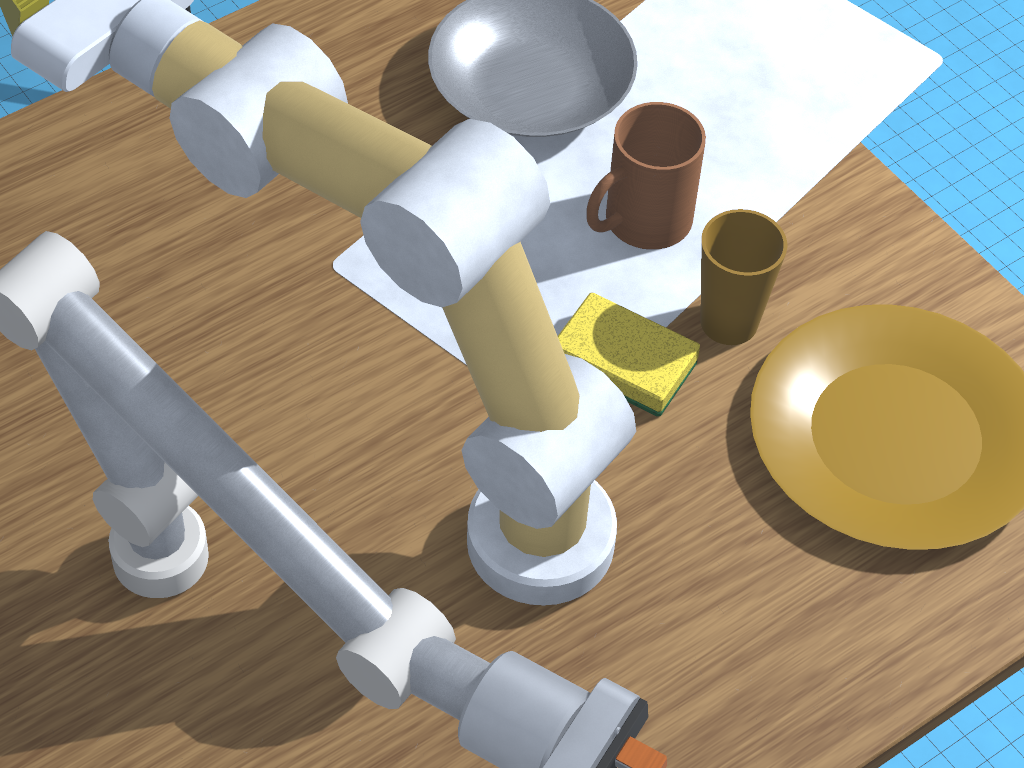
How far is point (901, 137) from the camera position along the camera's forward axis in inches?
120.52

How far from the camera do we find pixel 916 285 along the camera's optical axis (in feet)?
6.021

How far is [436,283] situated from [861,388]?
48.2 cm

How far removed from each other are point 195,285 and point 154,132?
17.7 centimetres

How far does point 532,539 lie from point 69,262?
1.311 feet

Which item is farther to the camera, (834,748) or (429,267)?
(834,748)

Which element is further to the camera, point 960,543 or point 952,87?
point 952,87

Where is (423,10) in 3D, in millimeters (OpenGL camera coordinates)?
(-81, 344, -2007)

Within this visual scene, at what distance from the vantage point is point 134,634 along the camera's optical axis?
1.613 meters

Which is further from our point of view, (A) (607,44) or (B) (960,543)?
(A) (607,44)

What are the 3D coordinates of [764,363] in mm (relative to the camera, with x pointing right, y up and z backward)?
(203, 17, -1758)

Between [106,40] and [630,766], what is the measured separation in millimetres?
627

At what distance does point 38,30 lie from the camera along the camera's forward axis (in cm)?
152.8

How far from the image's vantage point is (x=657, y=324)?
1.768 m

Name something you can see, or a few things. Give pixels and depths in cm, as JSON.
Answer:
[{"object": "plate", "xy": [894, 426], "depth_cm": 174.3}, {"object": "cup", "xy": [735, 291], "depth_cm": 172.2}]

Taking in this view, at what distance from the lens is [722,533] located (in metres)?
1.683

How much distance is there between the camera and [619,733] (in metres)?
1.393

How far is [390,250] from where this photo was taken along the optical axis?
143.3 cm
